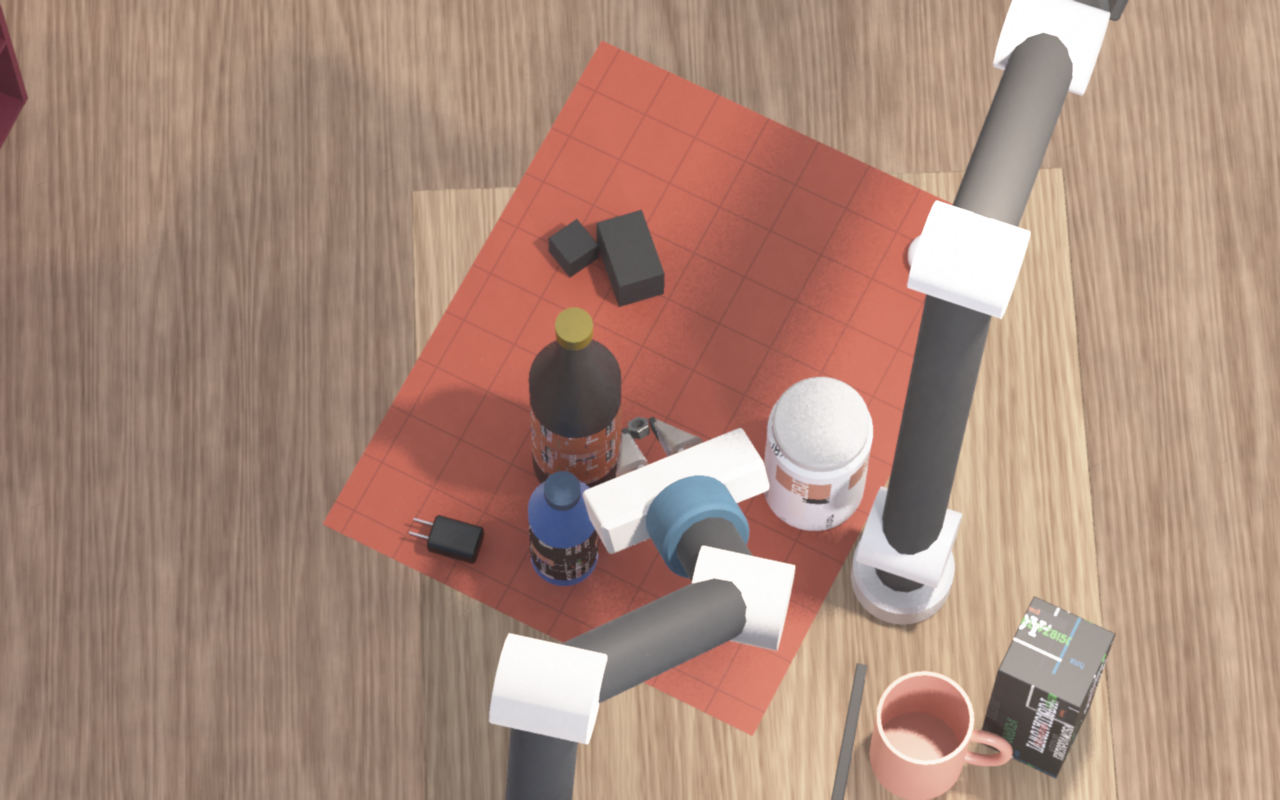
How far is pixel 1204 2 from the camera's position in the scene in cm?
477.5

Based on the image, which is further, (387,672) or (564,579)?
(387,672)

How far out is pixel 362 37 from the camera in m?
4.752

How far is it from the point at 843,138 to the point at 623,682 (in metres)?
1.740

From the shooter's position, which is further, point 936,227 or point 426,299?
point 426,299

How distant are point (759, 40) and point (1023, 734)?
1.450 m

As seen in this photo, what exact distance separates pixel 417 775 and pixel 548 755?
54.98 inches

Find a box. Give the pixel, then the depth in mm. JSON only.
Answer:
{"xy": [630, 258], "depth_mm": 3665}

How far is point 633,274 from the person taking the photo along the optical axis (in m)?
3.660

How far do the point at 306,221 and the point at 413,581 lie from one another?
436 mm

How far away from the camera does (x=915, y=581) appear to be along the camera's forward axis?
3546 mm

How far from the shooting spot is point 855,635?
3.590 meters

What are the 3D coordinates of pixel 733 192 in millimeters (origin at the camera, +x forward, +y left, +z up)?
(3740, -82, 182)

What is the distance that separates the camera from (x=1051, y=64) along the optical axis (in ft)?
10.361

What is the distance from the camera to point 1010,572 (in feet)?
11.849

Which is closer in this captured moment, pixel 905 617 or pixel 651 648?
pixel 651 648

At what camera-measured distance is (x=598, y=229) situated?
3680mm

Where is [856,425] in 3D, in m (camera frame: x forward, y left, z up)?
(3.498, -0.178, -0.021)

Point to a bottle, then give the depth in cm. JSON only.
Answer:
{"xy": [561, 531], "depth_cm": 349.3}
